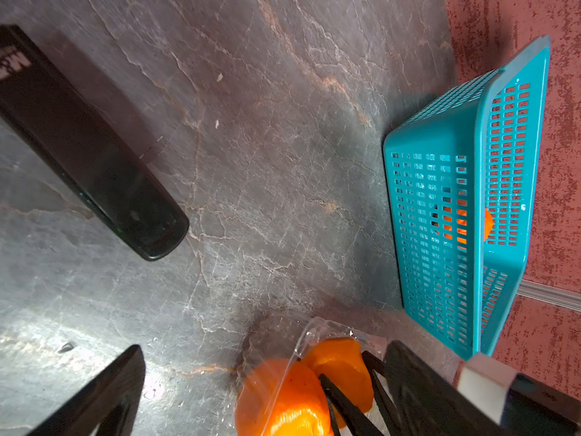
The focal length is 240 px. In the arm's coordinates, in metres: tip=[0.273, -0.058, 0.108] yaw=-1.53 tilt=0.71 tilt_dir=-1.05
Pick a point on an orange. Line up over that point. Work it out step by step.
Orange: pixel (334, 359)
Spot straight below the gripper: (181, 274)
Error right in the picture ~ 0.115 m
Error up in the picture ~ -0.088 m
Picture right, in the arm's axes = (cos(yaw), sin(yaw)) = (cos(-1.53), sin(-1.53)) = (0.041, -0.999)
Picture up, in the arm's axes = (-sin(yaw), cos(yaw)) = (0.999, 0.041)
Move = error right * picture right + error up * picture up = 0.115 * (0.041, -0.999) + (-0.088) * (0.999, 0.041) = (-0.083, -0.118) m
Target = tip + move = (0.273, -0.058) + (-0.083, -0.118) = (0.190, -0.176) m
Distance to move = sqrt((-0.083)**2 + (-0.118)**2) = 0.144 m
Lined up to begin with (within 0.02 m)? 0.144 >= 0.02, so no
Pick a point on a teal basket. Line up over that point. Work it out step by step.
Teal basket: pixel (463, 152)
Spot straight below the gripper: (181, 274)
Error right in the picture ~ 0.223 m
Error up in the picture ~ 0.082 m
Picture right, in the arm's axes = (cos(yaw), sin(yaw)) = (cos(-1.53), sin(-1.53)) = (0.041, -0.999)
Picture up, in the arm's axes = (-sin(yaw), cos(yaw)) = (0.999, 0.041)
Move = error right * picture right + error up * picture up = 0.223 * (0.041, -0.999) + 0.082 * (0.999, 0.041) = (0.091, -0.219) m
Target = tip + move = (0.273, -0.058) + (0.091, -0.219) = (0.364, -0.277) m
Distance to move = sqrt(0.091**2 + (-0.219)**2) = 0.237 m
Lined up to begin with (within 0.02 m)? 0.237 >= 0.02, so no
